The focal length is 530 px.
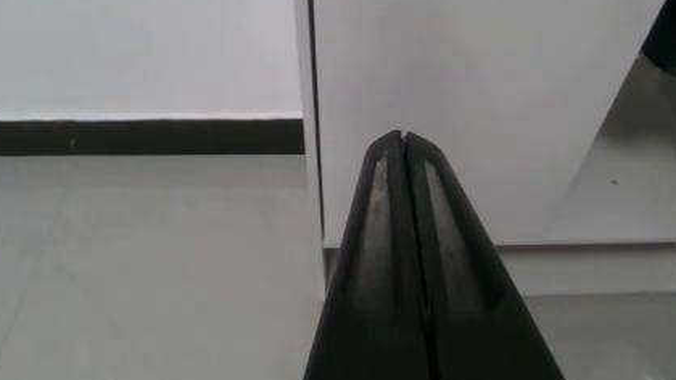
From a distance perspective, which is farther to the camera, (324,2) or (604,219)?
(604,219)

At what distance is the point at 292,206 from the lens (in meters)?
0.644

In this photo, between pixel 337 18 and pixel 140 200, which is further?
pixel 140 200

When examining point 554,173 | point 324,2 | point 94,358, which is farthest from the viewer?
point 94,358

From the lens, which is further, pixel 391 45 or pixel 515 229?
pixel 515 229

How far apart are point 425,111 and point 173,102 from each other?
37.6 cm

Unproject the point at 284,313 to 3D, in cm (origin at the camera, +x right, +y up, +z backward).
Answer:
(-5.8, -13.2, -57.3)

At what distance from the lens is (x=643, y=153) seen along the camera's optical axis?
0.548 meters

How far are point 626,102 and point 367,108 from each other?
39.5 cm

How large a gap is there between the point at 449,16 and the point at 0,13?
1.608 ft

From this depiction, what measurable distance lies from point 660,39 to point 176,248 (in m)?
0.522

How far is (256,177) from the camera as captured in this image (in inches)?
26.12

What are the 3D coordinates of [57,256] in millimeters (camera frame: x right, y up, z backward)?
(-321, -76, -611)

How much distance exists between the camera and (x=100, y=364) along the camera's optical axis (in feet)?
1.780

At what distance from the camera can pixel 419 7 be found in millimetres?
297

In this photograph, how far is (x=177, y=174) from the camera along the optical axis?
66.9 cm

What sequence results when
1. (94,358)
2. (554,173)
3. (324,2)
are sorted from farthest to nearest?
(94,358) → (554,173) → (324,2)

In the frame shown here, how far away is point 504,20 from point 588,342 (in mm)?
412

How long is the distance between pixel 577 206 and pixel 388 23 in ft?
1.049

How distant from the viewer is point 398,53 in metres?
0.321

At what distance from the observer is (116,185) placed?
0.663 m

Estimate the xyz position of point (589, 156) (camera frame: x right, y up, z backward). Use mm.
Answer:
(271, 36, -549)

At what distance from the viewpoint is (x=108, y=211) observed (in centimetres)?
64.2
